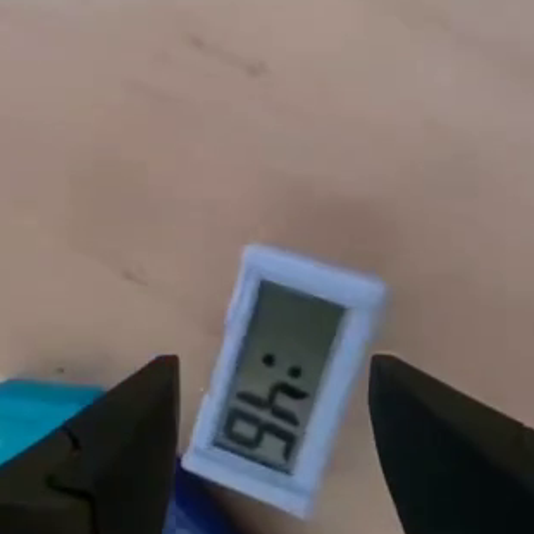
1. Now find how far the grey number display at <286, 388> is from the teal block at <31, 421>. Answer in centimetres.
7 centimeters
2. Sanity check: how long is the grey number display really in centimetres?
6 centimeters
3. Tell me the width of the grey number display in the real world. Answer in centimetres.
3 centimeters
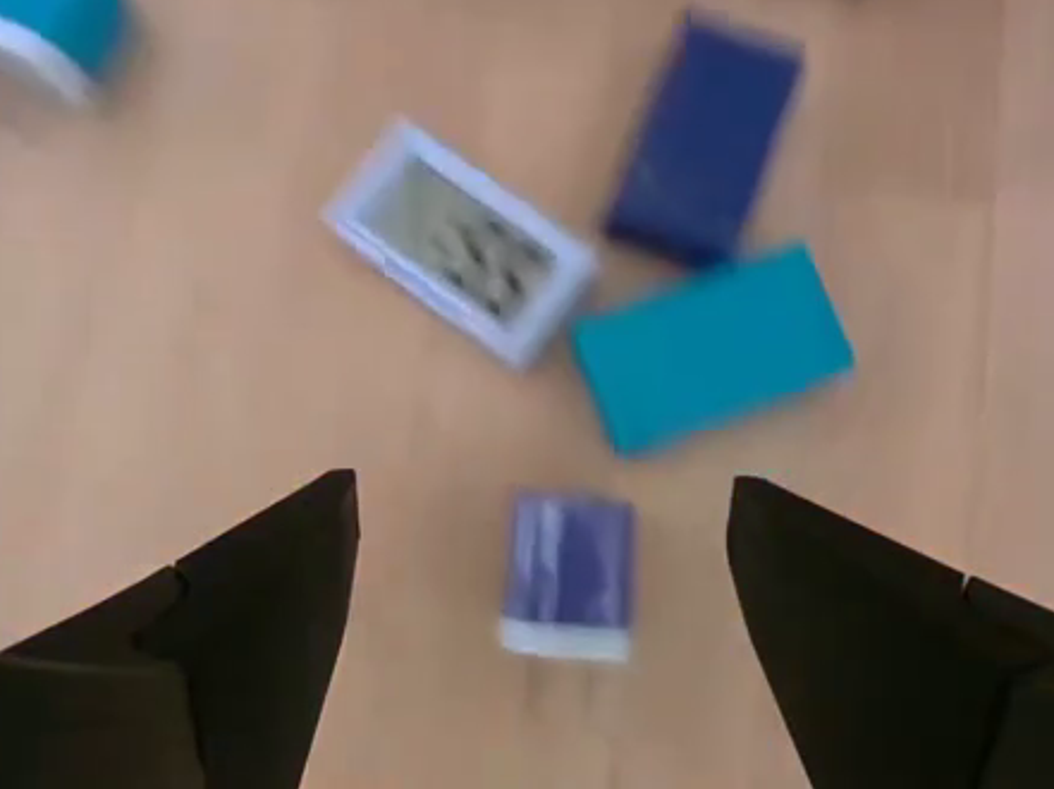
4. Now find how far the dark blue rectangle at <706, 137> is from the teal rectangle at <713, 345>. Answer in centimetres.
5 centimeters
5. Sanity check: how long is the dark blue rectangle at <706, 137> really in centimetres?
6 centimeters
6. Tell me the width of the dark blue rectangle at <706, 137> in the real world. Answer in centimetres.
3 centimeters
